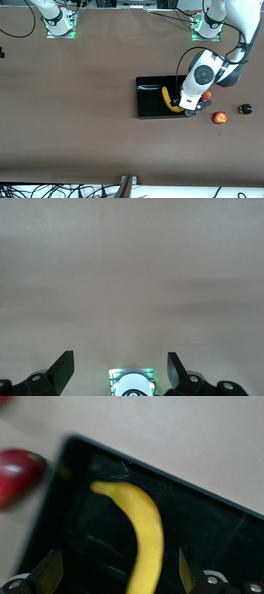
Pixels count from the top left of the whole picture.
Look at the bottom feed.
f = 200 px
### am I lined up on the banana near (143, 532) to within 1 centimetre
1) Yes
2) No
2) No

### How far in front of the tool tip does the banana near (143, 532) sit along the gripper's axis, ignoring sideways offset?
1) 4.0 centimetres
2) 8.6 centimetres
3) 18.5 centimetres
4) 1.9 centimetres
2) 8.6 centimetres

